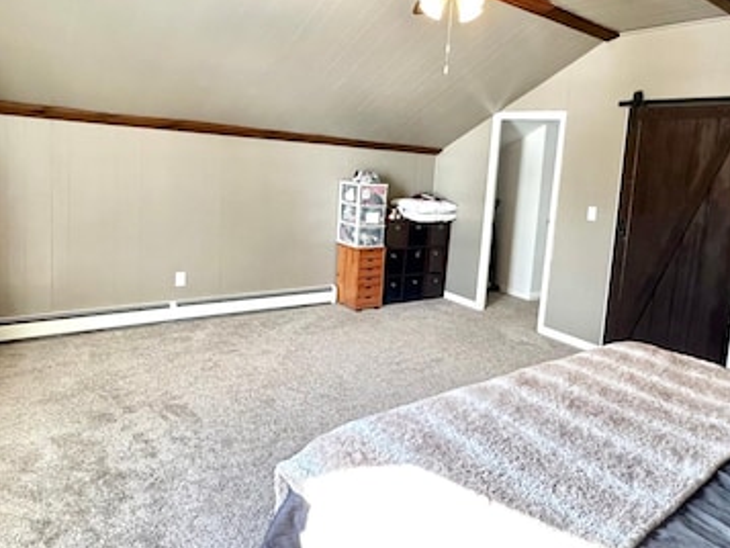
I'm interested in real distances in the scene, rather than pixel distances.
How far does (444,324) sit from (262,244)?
1.93 meters

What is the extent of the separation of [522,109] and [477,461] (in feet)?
13.7

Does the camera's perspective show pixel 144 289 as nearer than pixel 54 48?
No

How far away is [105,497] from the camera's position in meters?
2.51

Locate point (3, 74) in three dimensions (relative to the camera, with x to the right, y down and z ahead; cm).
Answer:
(-237, -135, 370)

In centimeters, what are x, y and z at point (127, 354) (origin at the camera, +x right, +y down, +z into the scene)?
(-166, 55, 410)

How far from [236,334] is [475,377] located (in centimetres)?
202

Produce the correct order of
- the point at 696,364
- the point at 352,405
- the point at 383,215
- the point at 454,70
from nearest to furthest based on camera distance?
the point at 696,364 → the point at 352,405 → the point at 454,70 → the point at 383,215

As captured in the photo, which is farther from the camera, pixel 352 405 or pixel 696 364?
pixel 352 405

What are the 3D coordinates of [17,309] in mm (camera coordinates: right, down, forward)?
(-2585, 231, 4393)

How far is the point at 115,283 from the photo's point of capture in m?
4.71

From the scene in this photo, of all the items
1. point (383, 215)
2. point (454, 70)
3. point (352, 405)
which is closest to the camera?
point (352, 405)

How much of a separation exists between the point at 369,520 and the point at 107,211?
3925mm

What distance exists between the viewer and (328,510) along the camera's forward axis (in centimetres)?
153

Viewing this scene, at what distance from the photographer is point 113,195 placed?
4.55m

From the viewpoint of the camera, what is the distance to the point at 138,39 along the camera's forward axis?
3.50 m

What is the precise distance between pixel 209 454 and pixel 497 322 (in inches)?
127

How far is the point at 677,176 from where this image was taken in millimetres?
3718

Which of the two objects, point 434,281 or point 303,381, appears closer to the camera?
point 303,381

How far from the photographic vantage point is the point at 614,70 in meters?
4.10

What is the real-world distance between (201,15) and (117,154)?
1.65m

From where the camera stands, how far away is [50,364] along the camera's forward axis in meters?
3.89

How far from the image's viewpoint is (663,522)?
1377 mm
